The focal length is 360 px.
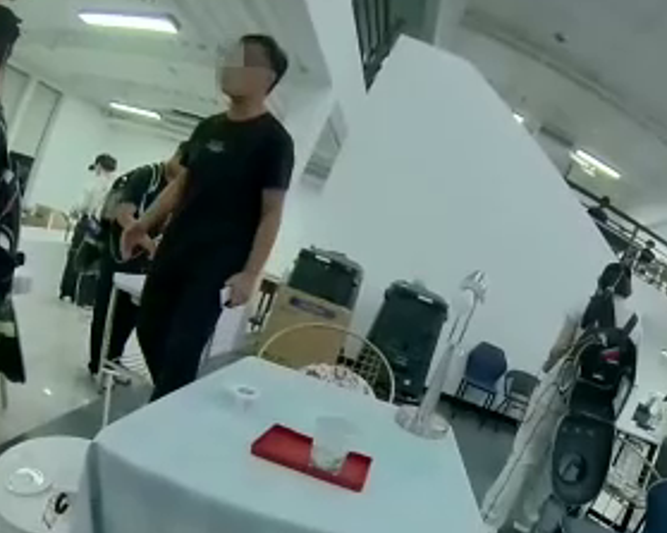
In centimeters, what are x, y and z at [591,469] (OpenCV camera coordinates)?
(119.7, 95.1, 122.7)

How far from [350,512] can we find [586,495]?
158.4 cm

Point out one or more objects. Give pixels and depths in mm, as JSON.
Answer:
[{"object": "cup", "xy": [328, 448], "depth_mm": 519}]

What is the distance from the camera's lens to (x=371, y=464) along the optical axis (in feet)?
1.996

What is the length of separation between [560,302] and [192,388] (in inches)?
145.15

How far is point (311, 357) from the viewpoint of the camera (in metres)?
2.904

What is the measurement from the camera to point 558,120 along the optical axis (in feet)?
17.454

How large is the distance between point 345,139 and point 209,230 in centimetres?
279.2

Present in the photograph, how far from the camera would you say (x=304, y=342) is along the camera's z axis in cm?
291.2

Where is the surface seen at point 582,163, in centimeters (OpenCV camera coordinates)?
(396.2, -199.8, 524.2)

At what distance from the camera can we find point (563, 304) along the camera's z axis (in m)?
3.298

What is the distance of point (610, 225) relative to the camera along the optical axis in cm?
441.3

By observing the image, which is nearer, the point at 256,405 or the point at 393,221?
the point at 256,405

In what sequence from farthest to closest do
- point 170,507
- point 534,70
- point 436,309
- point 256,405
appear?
1. point 534,70
2. point 436,309
3. point 256,405
4. point 170,507

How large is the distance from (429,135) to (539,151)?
1.193 meters

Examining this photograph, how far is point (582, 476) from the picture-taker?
1237 mm

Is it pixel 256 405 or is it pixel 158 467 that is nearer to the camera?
pixel 158 467

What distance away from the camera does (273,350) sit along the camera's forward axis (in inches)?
115.53
